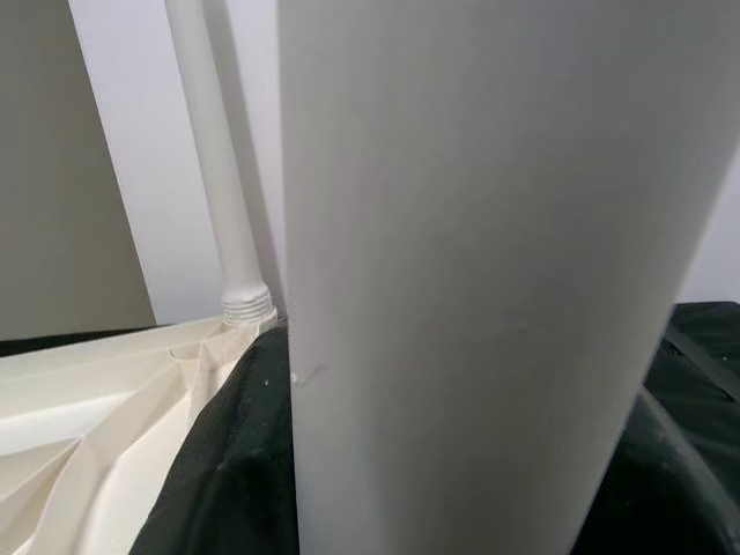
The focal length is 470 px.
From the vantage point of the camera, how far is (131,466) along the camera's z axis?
0.363 metres

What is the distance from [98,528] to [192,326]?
0.230 metres

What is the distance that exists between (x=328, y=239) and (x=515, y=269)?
2.1cm

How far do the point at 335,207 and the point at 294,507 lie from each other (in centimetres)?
3.9

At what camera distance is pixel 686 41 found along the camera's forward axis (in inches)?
1.78

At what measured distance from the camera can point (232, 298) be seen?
442 mm

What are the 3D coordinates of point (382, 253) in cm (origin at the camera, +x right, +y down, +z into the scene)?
(0.1, -0.2, 5.3)

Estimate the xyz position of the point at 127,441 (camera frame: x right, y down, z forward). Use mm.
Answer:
(-200, 139, 386)

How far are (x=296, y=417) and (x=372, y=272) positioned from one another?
0.073 feet

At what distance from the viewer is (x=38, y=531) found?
0.297 meters

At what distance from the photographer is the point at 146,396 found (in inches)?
15.93

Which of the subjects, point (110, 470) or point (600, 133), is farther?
point (110, 470)

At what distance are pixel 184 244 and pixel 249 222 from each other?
81mm

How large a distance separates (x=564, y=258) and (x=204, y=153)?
0.412 metres

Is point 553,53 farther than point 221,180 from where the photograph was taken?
No

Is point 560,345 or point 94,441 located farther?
point 94,441

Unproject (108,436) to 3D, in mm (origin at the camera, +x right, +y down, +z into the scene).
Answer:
(-213, 134, 380)

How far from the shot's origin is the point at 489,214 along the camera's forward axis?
0.050 m

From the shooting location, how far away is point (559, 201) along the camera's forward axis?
0.161 ft

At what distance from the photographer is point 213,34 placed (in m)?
0.442

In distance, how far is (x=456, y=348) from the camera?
0.055 m
